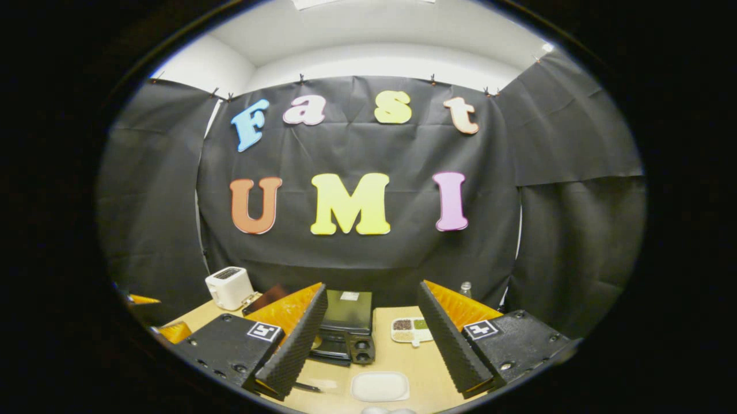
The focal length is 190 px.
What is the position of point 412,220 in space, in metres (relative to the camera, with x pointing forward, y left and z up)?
(0.803, -0.192, -0.049)

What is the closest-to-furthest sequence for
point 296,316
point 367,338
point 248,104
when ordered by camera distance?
1. point 296,316
2. point 367,338
3. point 248,104

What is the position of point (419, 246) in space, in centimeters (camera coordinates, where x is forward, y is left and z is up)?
(78.9, -22.4, -18.4)

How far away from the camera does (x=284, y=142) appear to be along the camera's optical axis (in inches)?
30.64

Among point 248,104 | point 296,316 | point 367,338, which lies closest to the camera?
point 296,316

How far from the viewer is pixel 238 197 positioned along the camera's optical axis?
2.487 ft

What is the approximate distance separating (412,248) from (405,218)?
0.159 metres

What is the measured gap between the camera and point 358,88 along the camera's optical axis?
0.822 metres

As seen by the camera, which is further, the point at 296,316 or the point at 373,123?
the point at 373,123

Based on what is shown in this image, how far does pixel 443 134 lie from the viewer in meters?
0.814

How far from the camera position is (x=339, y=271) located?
2.543ft

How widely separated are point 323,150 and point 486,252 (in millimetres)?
1001

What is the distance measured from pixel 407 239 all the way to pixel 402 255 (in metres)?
0.083

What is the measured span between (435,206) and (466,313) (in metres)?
0.761

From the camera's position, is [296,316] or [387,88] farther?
[387,88]

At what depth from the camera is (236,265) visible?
2.456ft

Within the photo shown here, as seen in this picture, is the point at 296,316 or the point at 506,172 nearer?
the point at 296,316

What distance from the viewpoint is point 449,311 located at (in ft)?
0.313

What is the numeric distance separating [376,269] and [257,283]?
0.621m

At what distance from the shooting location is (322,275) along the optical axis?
771mm

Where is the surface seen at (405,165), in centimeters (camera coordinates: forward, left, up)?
(82.7, -16.6, 23.8)

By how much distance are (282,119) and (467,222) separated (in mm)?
1111

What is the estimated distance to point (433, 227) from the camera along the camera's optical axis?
79.5 cm
